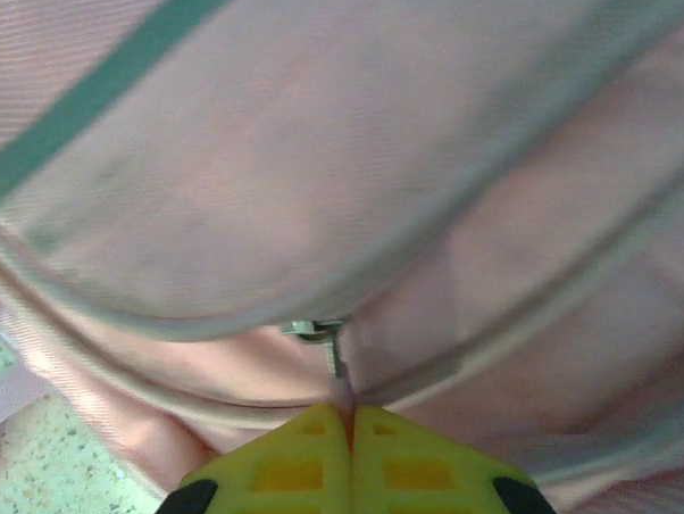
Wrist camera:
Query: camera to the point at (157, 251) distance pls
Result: roughly 89 mm
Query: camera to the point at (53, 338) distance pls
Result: roughly 94 mm
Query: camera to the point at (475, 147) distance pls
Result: roughly 83 mm
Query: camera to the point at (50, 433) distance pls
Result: roughly 198 mm
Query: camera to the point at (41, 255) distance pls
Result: roughly 90 mm
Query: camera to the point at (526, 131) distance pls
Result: roughly 82 mm
